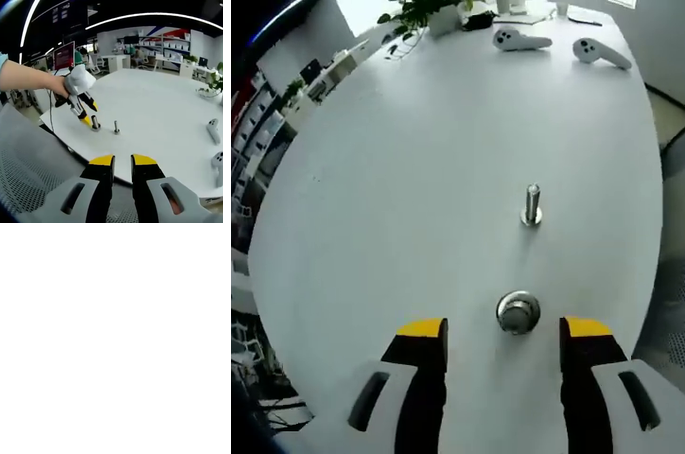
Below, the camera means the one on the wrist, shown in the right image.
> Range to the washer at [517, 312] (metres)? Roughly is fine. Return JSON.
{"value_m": 0.11}
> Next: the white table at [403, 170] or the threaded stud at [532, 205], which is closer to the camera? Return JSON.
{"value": "threaded stud"}
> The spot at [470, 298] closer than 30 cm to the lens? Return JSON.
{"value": true}
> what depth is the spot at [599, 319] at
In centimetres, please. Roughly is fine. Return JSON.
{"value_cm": 14}
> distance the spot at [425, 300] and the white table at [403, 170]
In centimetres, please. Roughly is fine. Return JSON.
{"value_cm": 17}
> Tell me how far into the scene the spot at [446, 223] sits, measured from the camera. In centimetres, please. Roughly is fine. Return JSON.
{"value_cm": 21}
